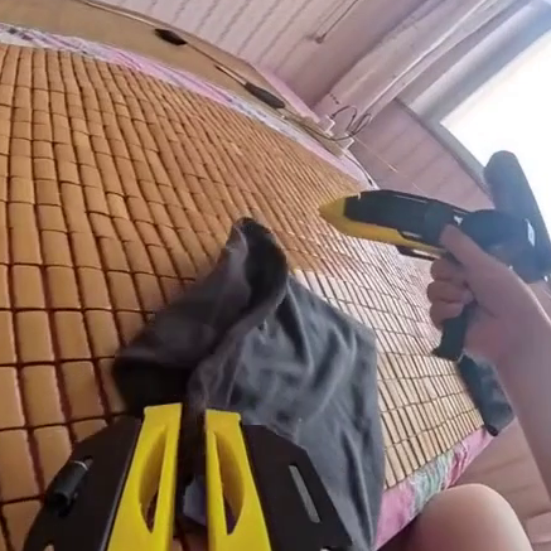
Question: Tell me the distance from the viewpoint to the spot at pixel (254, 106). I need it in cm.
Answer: ~108.5 cm

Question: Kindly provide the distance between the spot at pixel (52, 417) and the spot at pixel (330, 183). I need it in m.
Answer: ~0.920 m

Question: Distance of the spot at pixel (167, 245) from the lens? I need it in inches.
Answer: ~13.1 in

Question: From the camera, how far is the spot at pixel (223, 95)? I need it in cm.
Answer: ~96.1 cm

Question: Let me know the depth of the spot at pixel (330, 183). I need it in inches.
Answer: ~38.4 in

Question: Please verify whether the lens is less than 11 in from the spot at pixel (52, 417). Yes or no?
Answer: yes

